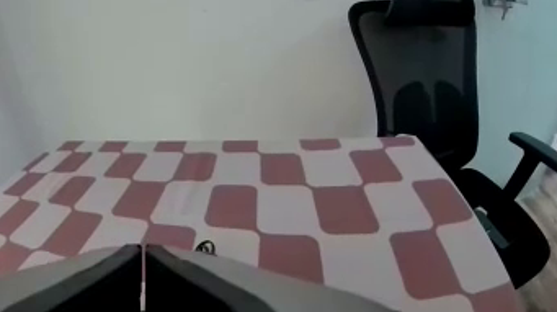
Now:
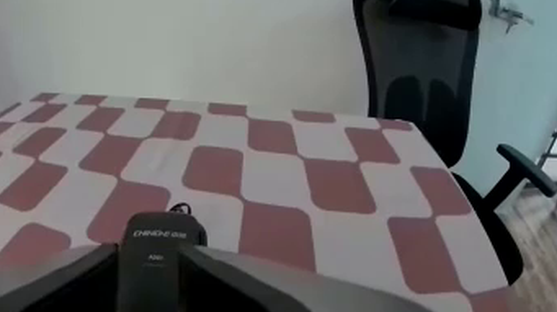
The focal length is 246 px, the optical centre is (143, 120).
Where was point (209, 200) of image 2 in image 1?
[230, 235]
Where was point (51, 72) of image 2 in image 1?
[70, 115]
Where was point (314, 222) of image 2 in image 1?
[323, 247]
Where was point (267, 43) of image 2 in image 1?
[272, 69]
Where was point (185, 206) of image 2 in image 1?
[209, 243]
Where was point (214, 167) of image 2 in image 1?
[232, 204]
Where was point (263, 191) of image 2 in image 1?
[277, 223]
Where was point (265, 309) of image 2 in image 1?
on the gripper
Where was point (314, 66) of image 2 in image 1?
[321, 85]
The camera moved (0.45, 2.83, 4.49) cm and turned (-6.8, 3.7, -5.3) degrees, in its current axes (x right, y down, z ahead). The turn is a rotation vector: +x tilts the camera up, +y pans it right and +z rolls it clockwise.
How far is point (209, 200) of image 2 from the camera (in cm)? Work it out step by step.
Same point in image 1: (230, 235)
Lens distortion: too large to triangulate
Depth ≈ 23.9 cm
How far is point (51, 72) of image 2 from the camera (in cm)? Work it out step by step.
Same point in image 1: (70, 115)
Lens distortion: small
With the camera's turn undone = (70, 115) rotated by (6.8, -3.7, 5.3) degrees = (54, 77)
Shift in y = 77 - 72 = 5 px, too small to triangulate
Depth ≈ 120.1 cm
